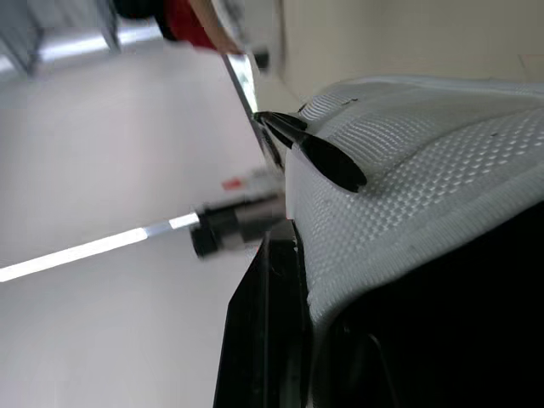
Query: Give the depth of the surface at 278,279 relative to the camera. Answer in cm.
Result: 6.2 cm
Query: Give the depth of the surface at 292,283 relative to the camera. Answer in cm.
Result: 6.2 cm
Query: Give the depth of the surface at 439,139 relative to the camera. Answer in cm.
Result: 6.3 cm
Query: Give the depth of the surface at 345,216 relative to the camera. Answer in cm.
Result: 6.3 cm
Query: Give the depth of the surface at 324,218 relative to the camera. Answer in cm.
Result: 6.7 cm
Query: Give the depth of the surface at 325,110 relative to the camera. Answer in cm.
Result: 10.8 cm
